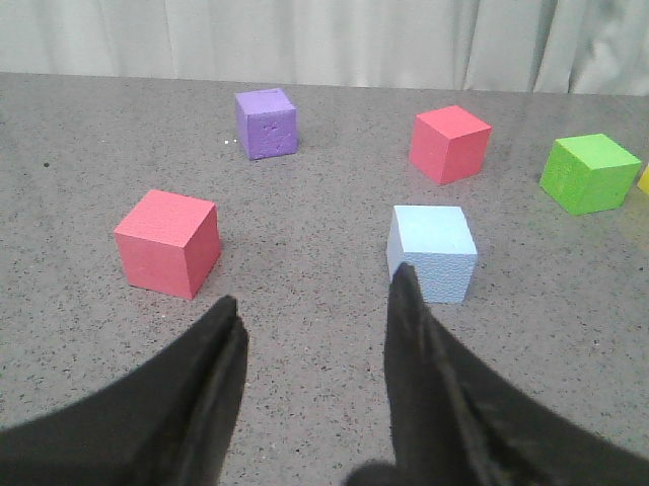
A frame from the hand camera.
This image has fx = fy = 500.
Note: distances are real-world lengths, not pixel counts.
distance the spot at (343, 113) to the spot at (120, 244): 39.2 cm
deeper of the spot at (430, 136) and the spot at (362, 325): the spot at (430, 136)
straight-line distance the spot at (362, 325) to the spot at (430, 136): 24.9 cm
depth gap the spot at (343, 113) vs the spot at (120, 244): 29.9 cm
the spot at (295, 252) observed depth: 47.3 cm
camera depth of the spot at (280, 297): 42.8 cm
